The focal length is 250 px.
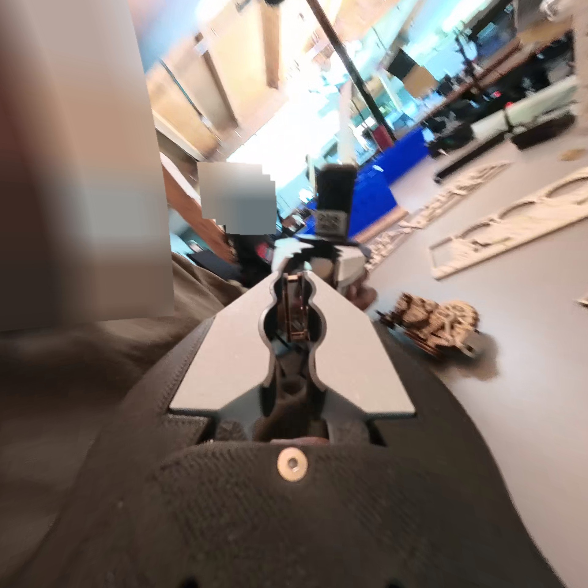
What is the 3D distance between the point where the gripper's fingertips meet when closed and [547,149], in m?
0.45

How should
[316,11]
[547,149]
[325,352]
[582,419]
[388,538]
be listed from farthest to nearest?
[316,11]
[547,149]
[582,419]
[325,352]
[388,538]

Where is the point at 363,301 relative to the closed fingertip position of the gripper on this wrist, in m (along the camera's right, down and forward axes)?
(0.079, 0.023, 0.129)

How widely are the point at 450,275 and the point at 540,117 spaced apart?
457 mm

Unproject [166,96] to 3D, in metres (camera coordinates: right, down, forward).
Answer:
(-1.899, -2.934, 3.673)

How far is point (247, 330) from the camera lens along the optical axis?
0.09 m

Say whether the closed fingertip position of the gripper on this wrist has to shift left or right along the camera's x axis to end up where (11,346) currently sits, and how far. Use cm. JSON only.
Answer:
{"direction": "left", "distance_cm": 18.1}

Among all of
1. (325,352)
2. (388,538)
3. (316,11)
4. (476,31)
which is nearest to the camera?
(388,538)

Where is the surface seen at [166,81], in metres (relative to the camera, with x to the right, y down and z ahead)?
(-1.790, -2.969, 3.454)

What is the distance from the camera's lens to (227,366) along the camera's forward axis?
7.5cm

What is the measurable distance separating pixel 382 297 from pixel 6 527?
0.34 metres

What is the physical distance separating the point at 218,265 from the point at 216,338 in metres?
1.38

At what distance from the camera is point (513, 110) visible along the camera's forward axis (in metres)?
0.62

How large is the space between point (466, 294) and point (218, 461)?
257 mm

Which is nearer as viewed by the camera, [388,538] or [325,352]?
[388,538]

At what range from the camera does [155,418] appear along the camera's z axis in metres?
0.06

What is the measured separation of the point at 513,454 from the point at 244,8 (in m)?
4.54

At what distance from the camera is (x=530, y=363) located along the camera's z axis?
0.498ft

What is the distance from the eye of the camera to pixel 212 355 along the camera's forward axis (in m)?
0.08

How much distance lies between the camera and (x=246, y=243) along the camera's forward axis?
1.28 metres

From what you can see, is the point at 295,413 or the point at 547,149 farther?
the point at 547,149

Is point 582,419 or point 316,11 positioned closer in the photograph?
point 582,419

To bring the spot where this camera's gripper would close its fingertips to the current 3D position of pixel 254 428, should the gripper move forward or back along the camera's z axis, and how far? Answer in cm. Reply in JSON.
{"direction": "forward", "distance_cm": 7.3}

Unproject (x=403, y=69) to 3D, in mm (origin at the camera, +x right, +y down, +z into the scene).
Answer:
(1011, -2082, 2284)

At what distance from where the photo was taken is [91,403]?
0.533 feet

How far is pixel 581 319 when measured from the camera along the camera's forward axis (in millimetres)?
152

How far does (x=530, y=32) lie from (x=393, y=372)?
558 millimetres
